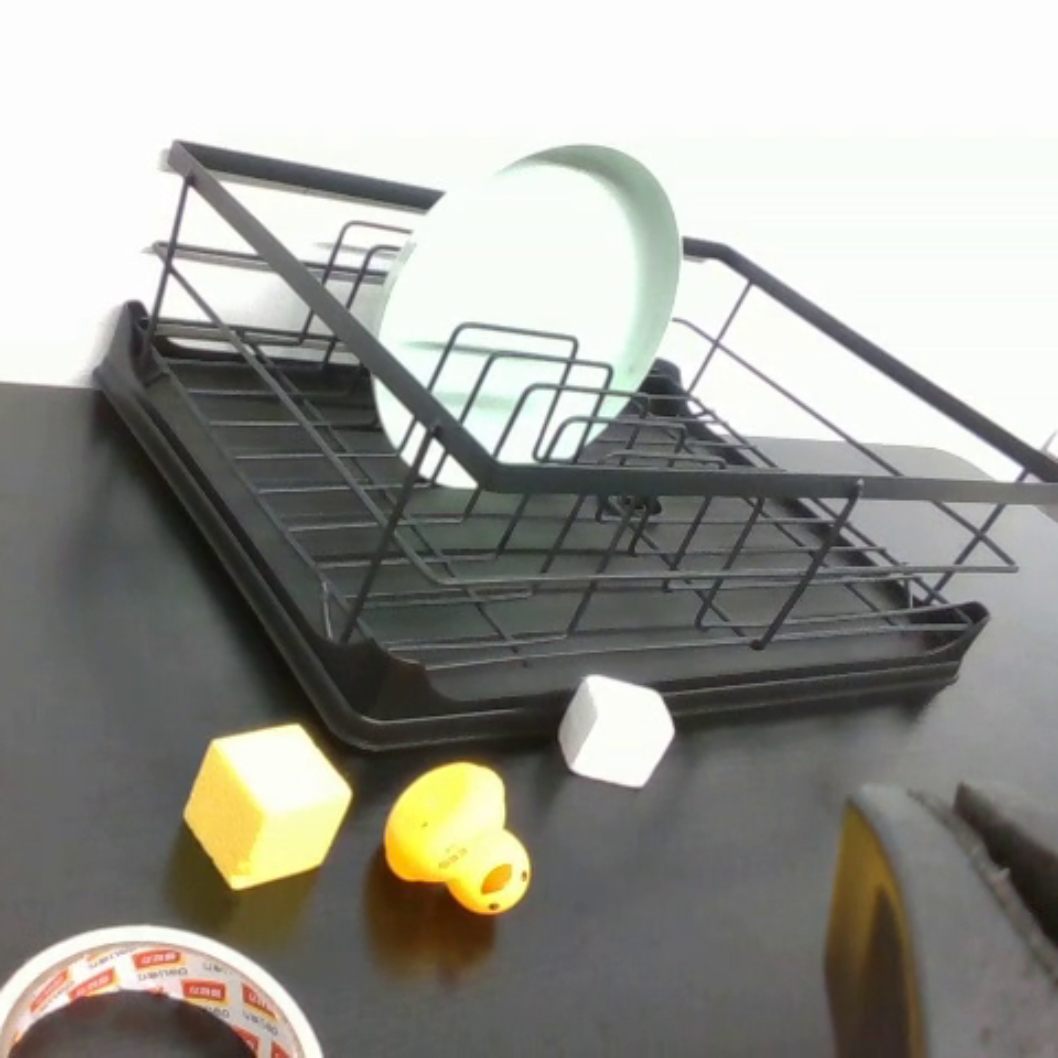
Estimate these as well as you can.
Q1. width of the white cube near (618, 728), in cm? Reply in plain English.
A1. Around 4.4 centimetres, I'd say.

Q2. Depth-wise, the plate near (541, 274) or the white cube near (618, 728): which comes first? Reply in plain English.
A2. The white cube is closest.

